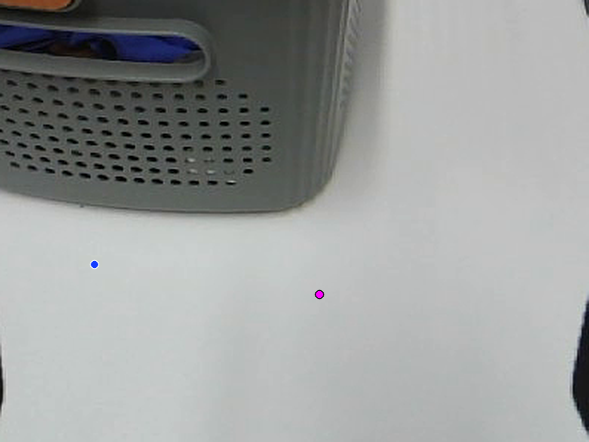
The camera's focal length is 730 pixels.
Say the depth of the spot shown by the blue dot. 424 mm
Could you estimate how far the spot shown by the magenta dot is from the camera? 414 mm
